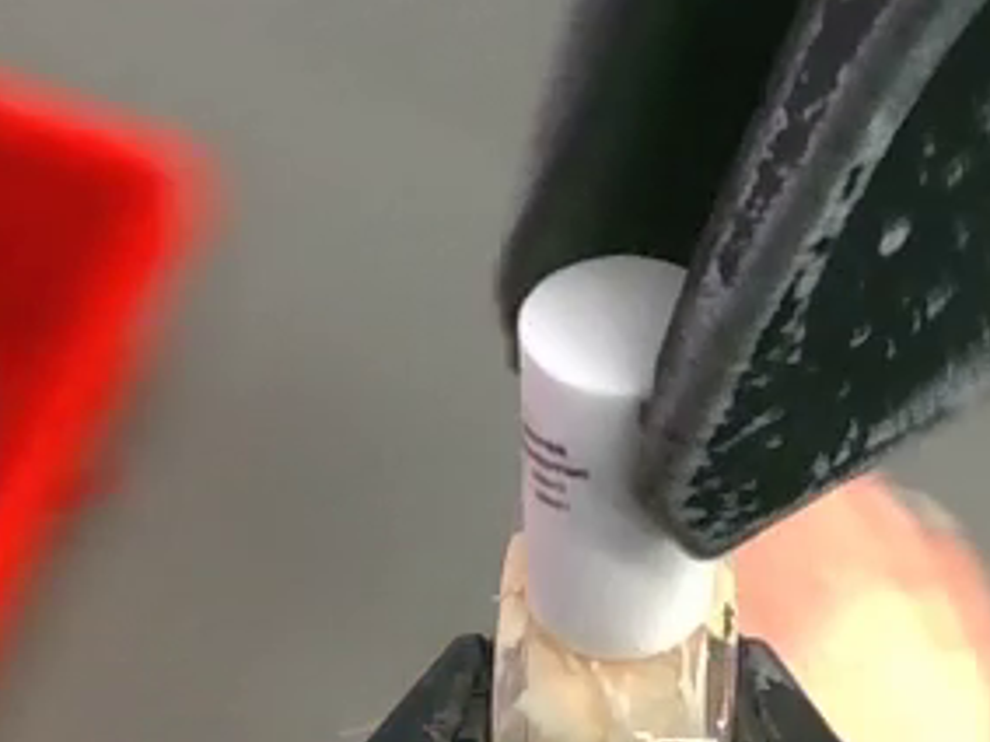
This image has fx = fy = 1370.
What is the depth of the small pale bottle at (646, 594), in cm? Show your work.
Actual span ≈ 1.9 cm
Edges: (503, 586), (734, 600)
Span in pixels = sqrt((734 - 503)^2 + (600 - 586)^2) = 231 px
Distance = focal length * actual span / span in pixels = 1370 * 1.9 / 231 = 11.3 cm
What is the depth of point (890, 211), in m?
0.083
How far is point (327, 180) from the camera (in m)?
0.444
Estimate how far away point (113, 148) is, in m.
0.360
